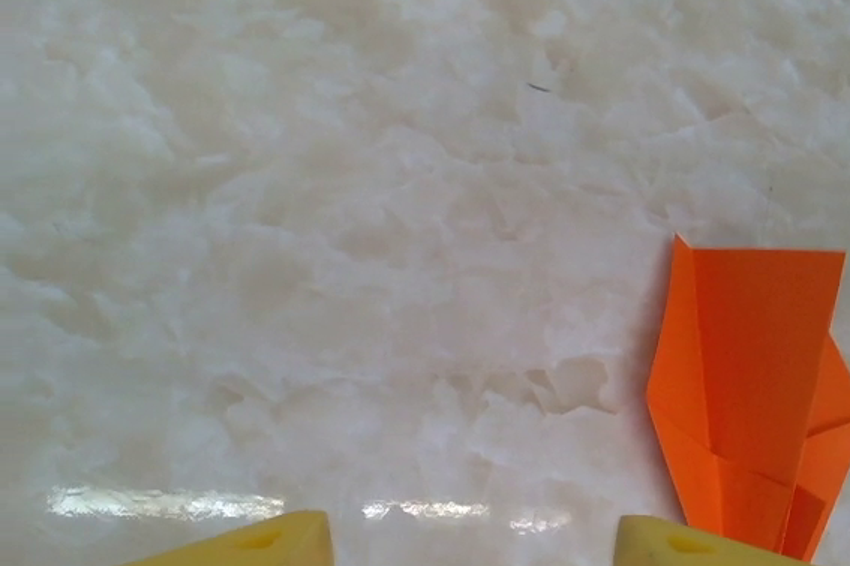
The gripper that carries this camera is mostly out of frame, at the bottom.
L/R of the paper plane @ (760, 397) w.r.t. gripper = right
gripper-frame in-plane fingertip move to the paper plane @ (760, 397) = 13 centimeters right, 7 centimeters down
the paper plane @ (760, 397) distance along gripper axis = 15 centimeters
